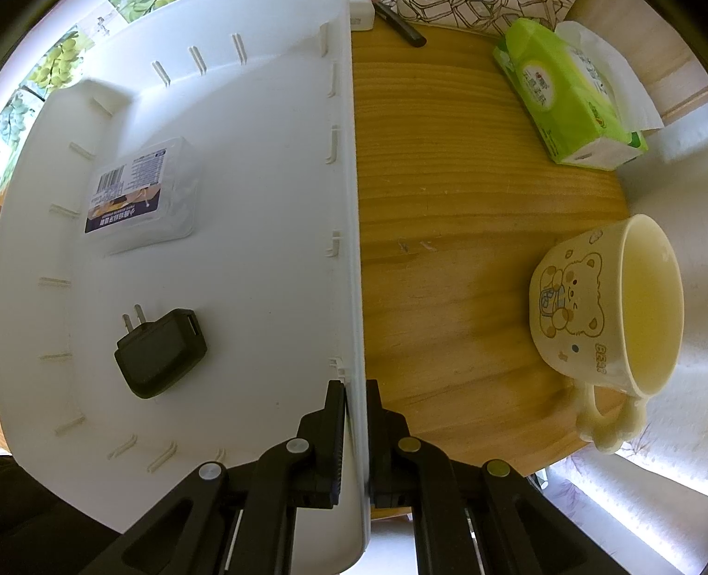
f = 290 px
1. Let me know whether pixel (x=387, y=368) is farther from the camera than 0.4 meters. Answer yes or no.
No.
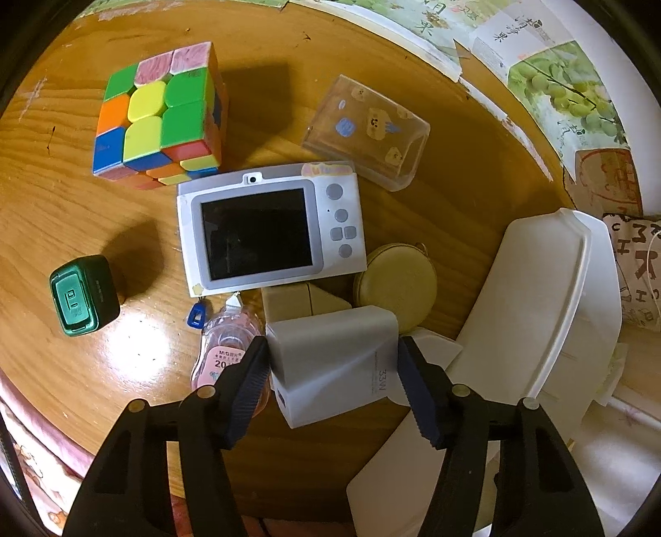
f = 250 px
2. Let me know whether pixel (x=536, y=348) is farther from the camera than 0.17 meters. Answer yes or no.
No.
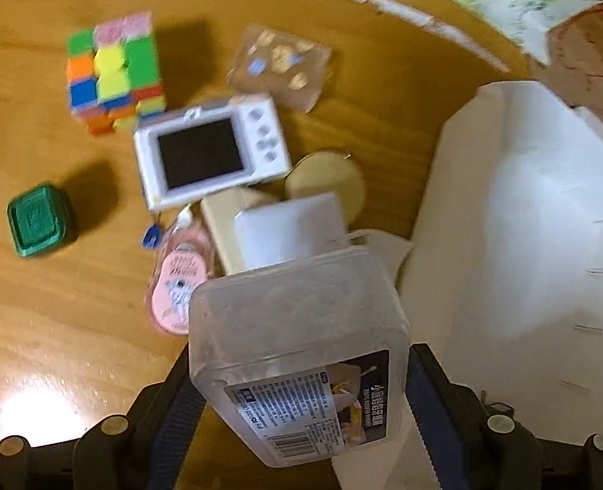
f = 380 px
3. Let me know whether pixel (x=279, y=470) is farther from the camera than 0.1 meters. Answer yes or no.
Yes.
